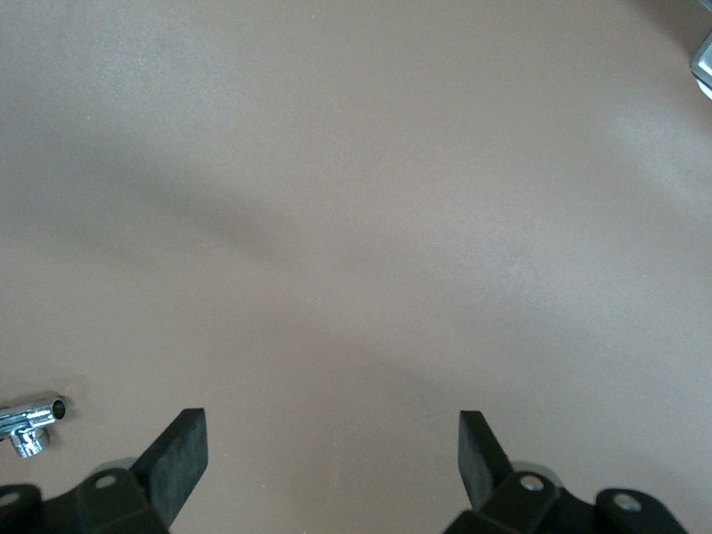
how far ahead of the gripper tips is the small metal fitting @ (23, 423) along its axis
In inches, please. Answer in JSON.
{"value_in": 5.4}
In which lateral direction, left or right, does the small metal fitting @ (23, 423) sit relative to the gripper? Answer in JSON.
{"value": "left"}
